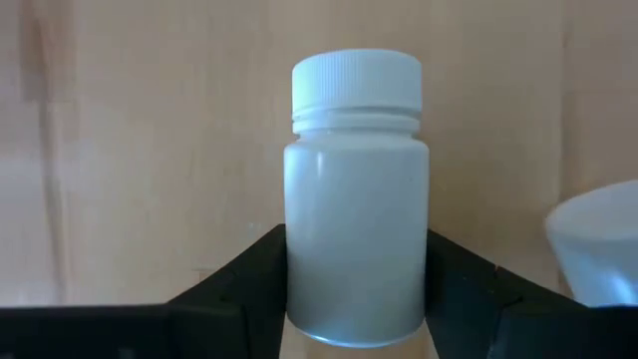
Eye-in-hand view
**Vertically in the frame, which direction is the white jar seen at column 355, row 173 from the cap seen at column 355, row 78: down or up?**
Down

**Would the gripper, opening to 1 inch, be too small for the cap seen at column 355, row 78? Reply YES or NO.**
NO

